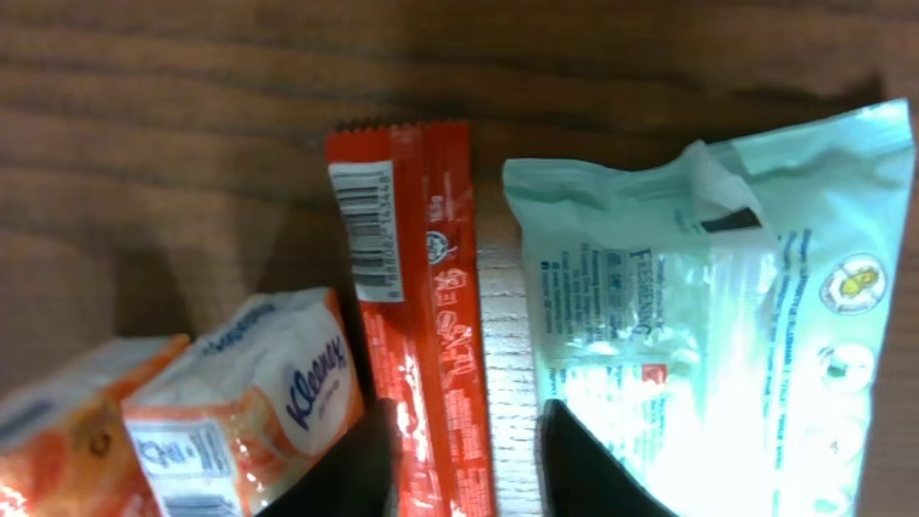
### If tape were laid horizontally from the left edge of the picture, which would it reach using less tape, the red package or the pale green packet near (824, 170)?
the red package

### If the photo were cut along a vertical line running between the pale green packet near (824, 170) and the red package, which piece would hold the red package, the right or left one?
left

